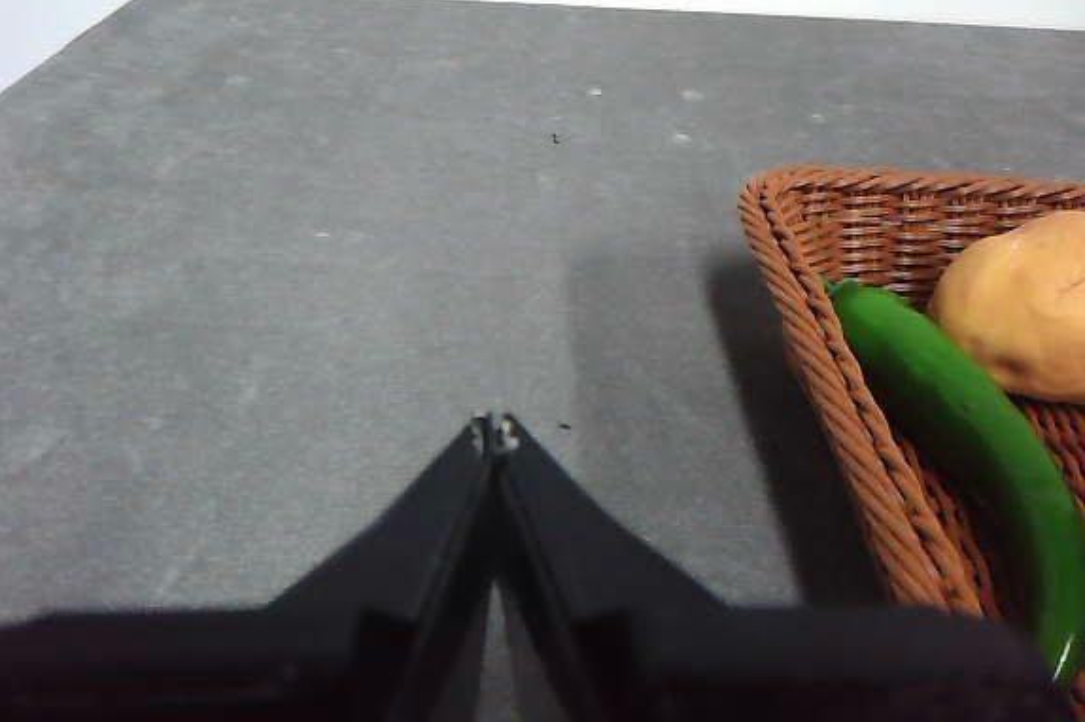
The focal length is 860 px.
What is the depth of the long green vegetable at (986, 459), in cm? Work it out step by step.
Physical span ≈ 2.8 cm
Endpoints: (949, 483), (1034, 429)
Span in the image = √((1034 - 949)² + (483 - 429)²) = 101 px
Distance = focal length × physical span / span in the image = 860 × 2.8 / 101 = 23.8 cm
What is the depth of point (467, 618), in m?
0.10
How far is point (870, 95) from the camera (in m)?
0.59
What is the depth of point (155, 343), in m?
0.33
